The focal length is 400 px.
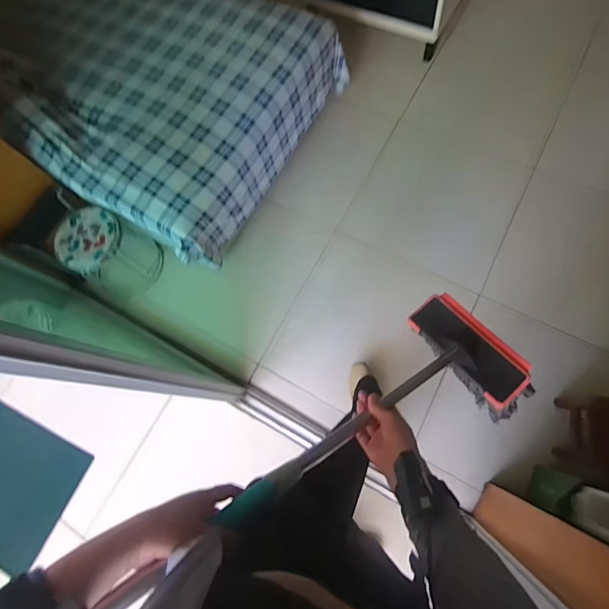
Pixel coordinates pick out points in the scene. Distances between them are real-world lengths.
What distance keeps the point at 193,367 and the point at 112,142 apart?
0.922m

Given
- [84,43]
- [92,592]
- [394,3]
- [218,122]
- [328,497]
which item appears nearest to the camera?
[92,592]

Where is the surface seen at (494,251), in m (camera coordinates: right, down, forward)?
(0.864, -0.244, 1.737)

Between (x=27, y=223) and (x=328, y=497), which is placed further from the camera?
(x=27, y=223)

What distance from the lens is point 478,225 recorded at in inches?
69.30

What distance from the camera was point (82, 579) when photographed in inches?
15.73

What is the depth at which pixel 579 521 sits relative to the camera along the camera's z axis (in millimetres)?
943

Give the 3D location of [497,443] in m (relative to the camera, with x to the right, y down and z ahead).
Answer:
(0.640, 0.455, 1.312)

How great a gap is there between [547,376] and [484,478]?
418mm

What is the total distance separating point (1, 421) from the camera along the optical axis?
153.0cm

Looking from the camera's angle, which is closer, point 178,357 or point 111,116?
point 111,116

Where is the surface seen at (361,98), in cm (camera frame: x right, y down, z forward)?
(30.5, -109.5, 200.9)

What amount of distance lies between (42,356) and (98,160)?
648 mm

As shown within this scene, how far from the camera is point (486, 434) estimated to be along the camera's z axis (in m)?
1.312

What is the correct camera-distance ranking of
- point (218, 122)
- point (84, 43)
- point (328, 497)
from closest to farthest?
point (328, 497) → point (218, 122) → point (84, 43)

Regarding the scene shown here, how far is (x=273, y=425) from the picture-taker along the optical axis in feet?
4.785

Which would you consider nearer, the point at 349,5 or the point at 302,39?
the point at 302,39

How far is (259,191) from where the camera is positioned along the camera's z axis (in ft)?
4.778

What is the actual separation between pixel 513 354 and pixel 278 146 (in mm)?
1092

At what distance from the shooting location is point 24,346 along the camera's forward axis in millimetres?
1247

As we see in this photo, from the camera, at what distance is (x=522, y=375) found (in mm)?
753

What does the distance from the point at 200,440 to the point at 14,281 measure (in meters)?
0.868

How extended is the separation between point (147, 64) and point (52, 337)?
994 mm
